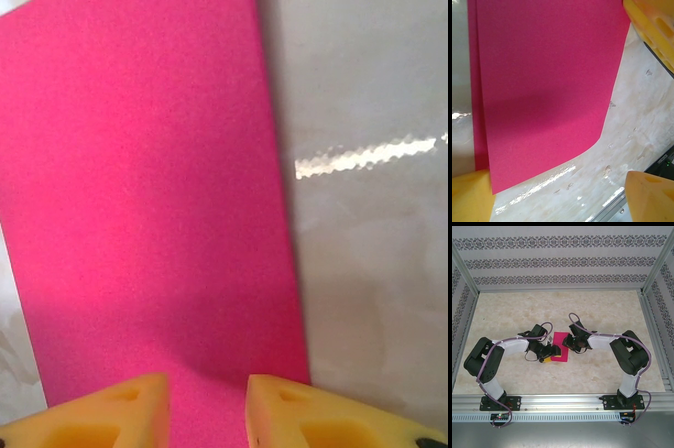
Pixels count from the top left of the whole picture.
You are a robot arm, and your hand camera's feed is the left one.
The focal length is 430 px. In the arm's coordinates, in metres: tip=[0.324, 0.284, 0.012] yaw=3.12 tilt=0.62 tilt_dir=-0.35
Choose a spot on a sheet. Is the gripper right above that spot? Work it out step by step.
Sheet: at (143, 181)
Spot straight below the gripper: (219, 386)
Gap right in the image ≈ -0.019 m
Gap up in the image ≈ 0.045 m
Image right, in the arm's axes = (cos(yaw), sin(yaw)) = (cos(3.12), sin(3.12)) = (-1.000, 0.022)
Image up, in the arm's axes = (-sin(yaw), cos(yaw)) = (-0.022, -1.000)
Move = gap right × image right + gap up × image up = -0.019 × (-1.000, 0.022) + 0.045 × (-0.022, -1.000) = (0.018, -0.045) m
Target = tip + move = (0.324, 0.284) + (0.018, -0.045) = (0.342, 0.239) m
Length of the move = √(0.018² + (-0.045)²) = 0.048 m
Lined up (within 0.02 m)? 0.048 ≥ 0.02, so no
